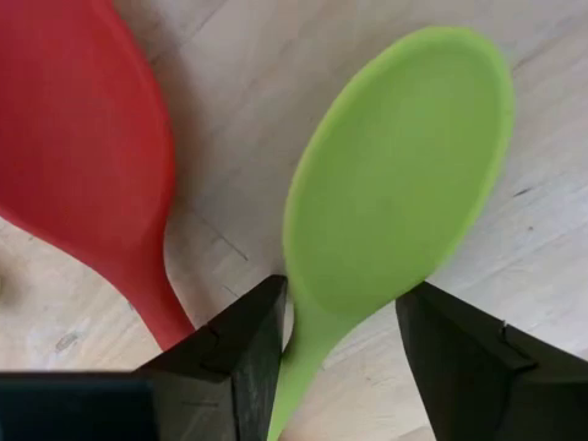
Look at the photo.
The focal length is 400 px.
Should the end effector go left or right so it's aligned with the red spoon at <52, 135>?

left

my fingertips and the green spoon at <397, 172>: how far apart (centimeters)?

about 4.1 cm

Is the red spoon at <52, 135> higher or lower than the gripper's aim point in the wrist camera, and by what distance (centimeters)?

4.4 cm up

